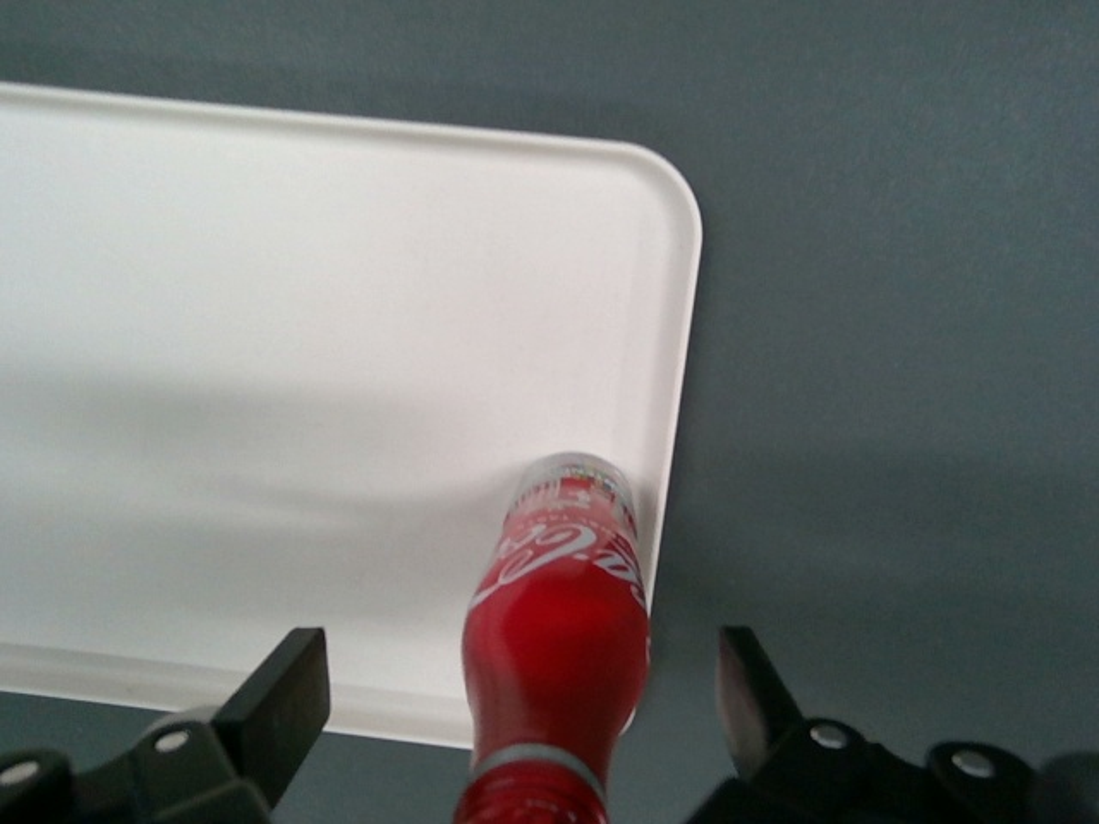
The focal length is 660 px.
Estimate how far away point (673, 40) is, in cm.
25.3
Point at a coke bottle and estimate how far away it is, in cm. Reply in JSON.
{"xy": [560, 660], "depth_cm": 14.9}
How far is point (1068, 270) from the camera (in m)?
0.266
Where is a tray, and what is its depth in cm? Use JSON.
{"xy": [311, 344], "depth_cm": 28.0}
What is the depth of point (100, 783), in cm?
9.8
